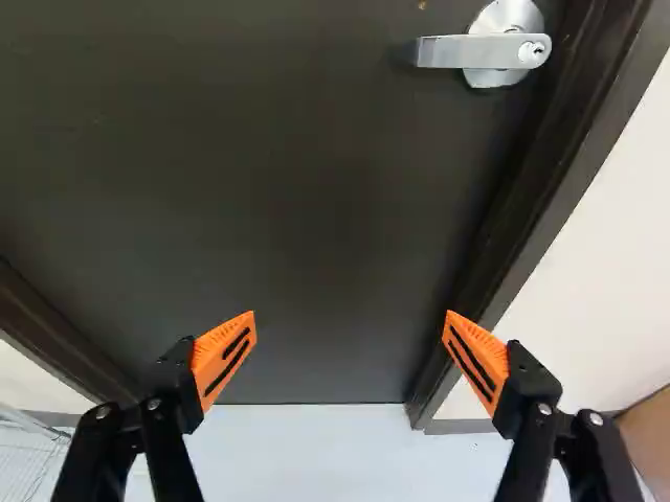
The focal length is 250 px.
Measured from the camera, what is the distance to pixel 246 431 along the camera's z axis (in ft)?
2.729

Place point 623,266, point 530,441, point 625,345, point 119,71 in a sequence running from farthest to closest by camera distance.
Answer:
point 625,345
point 623,266
point 119,71
point 530,441

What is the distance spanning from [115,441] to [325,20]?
0.363m

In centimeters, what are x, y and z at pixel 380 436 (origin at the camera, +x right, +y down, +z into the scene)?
(12.0, 57.6, 81.9)

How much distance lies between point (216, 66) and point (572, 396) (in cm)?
103.6

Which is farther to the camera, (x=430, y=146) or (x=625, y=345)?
(x=625, y=345)

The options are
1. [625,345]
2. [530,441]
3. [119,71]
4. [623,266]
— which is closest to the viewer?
[530,441]

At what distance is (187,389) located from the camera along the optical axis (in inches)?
4.45

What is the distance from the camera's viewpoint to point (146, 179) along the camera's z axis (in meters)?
0.349

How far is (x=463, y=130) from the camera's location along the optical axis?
319mm

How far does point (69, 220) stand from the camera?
0.390 meters

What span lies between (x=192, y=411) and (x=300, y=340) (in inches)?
19.87

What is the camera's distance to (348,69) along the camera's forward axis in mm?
278

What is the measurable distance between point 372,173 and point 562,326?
0.449 meters

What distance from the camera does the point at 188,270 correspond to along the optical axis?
45.6cm

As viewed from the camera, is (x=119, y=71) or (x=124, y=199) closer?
(x=119, y=71)

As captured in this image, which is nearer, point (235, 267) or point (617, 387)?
point (235, 267)

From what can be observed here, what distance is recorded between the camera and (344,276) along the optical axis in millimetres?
470

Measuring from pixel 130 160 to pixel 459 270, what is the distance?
0.544m

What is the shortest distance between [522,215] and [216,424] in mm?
1050

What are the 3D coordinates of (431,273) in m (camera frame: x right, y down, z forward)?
(0.166, 0.022, 0.473)

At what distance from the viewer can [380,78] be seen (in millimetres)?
284

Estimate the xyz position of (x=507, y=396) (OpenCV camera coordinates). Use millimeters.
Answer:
(75, 62, 114)
